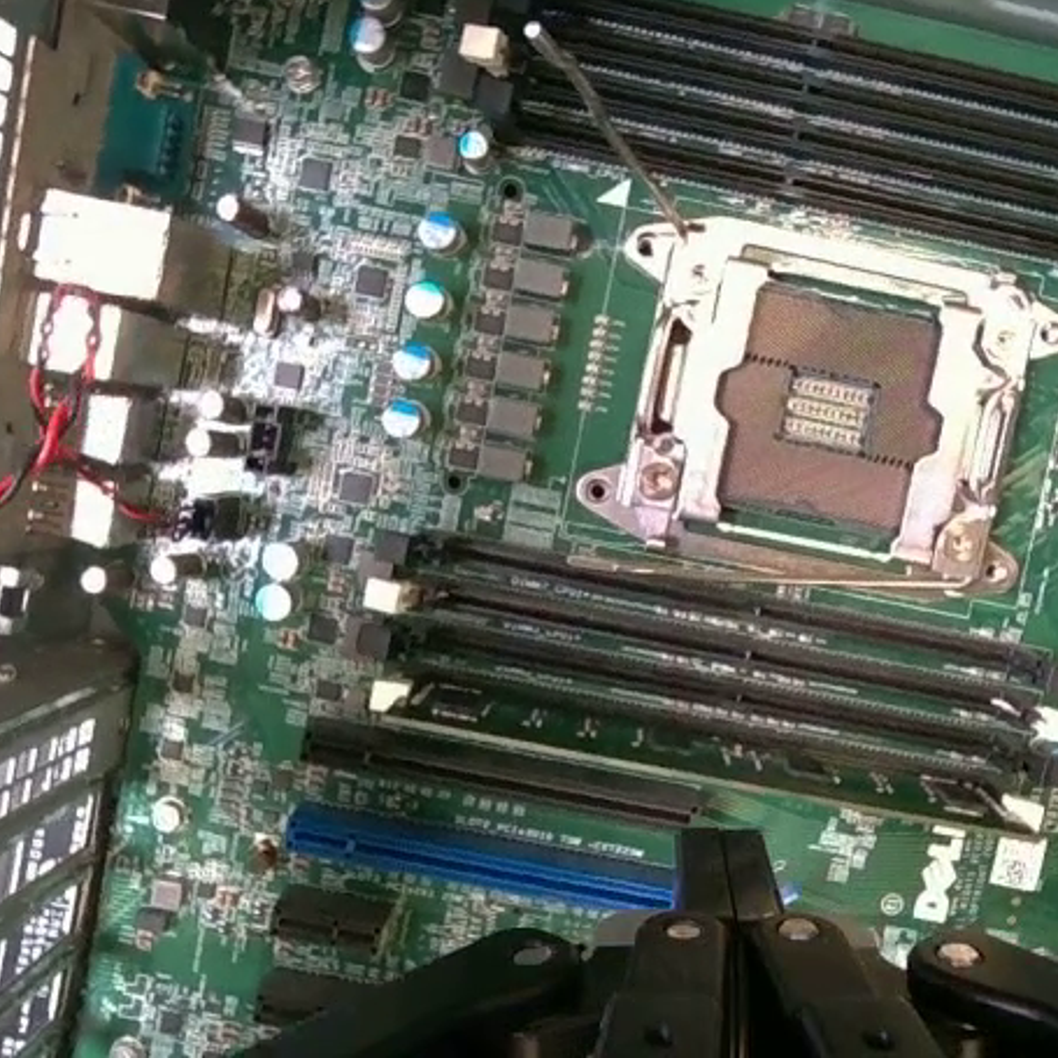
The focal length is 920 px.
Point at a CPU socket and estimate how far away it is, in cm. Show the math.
Location: (831, 389)
Edge pixels: (643, 379), (1005, 451)
Size in pixels = √((1005 - 643)² + (451 - 379)²) = 369 px
True size ≈ 8.4 cm
Distance from the camera = focal length × true size / size in pixels = 920 × 8.4 / 369 = 20.9 cm
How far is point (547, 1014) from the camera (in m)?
0.094
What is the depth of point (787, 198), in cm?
20.5
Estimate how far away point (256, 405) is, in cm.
19.7
